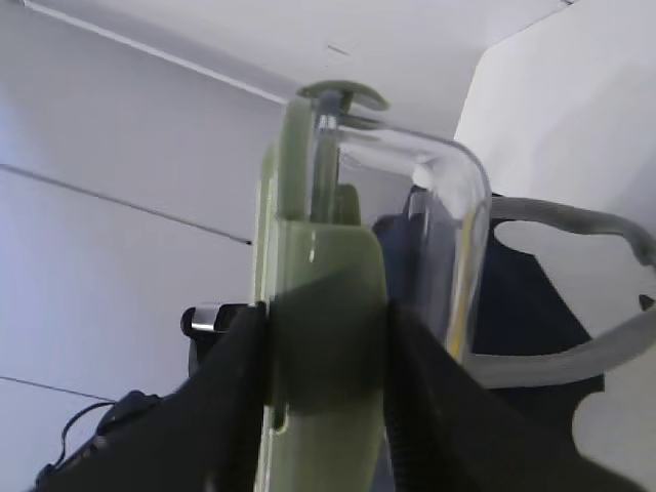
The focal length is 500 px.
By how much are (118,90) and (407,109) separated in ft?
1.957

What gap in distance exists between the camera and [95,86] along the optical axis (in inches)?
39.68

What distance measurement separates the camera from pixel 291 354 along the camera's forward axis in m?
0.107

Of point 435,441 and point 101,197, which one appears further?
point 101,197

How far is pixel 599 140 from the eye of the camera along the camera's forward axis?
1.656 ft

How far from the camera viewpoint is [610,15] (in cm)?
55.3

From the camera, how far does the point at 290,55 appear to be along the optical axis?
3.207 ft

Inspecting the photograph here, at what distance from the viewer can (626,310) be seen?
1.220ft

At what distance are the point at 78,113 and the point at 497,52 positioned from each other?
78.3 centimetres

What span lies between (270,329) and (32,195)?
1.025 metres

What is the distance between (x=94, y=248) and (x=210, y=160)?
0.283m

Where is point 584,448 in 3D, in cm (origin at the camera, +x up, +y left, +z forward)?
(-12.8, -14.7, 29.4)

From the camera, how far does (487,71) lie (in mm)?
779

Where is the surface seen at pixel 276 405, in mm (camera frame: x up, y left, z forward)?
(-39, 12, 109)

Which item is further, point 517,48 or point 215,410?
point 517,48

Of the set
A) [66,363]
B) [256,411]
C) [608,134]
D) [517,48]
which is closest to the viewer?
[256,411]

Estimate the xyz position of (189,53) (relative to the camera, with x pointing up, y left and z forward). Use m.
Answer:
(0.364, 0.297, 1.062)

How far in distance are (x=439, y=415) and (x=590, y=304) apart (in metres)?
0.329

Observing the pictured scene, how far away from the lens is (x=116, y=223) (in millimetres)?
996

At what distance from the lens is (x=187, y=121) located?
1.045 metres

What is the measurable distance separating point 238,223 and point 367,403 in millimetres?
967

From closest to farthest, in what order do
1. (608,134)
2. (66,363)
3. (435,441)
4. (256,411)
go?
(435,441)
(256,411)
(608,134)
(66,363)
